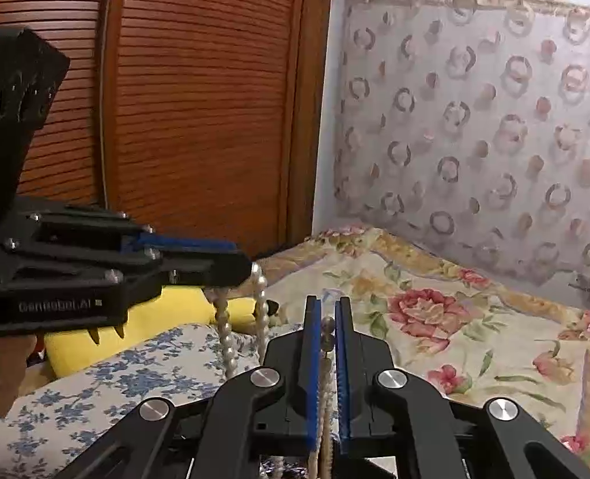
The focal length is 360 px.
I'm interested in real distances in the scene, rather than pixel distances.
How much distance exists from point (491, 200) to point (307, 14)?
4.508 ft

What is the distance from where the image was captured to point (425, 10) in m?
1.646

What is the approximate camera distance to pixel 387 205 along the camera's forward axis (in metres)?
2.195

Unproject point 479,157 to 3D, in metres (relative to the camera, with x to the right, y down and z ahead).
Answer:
(1.010, -0.448, 1.734)

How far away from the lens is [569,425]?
57.3 cm

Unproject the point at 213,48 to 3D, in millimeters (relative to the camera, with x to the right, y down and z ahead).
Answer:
(-255, -565, 932)

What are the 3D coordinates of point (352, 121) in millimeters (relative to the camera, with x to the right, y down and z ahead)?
(362, -760, 2175)

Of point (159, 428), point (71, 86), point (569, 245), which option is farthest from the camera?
point (569, 245)

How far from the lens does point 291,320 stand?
0.953 m

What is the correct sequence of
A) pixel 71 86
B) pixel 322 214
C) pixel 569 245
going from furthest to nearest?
pixel 322 214 → pixel 569 245 → pixel 71 86

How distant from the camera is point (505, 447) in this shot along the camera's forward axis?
0.052 meters

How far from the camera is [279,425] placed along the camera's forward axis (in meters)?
0.070

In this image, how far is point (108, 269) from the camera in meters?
0.112

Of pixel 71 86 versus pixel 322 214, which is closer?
pixel 71 86

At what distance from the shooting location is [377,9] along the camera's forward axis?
5.984 feet

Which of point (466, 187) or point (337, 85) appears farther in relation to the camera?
point (337, 85)

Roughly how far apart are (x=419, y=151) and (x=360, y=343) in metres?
2.064

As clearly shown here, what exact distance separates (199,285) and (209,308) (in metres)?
0.650

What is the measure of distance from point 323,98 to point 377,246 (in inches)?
48.74

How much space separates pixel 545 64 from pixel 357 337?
6.571 ft

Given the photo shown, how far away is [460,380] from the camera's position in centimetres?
78.6

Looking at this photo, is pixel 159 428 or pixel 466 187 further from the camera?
pixel 466 187

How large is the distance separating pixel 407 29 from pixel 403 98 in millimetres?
437
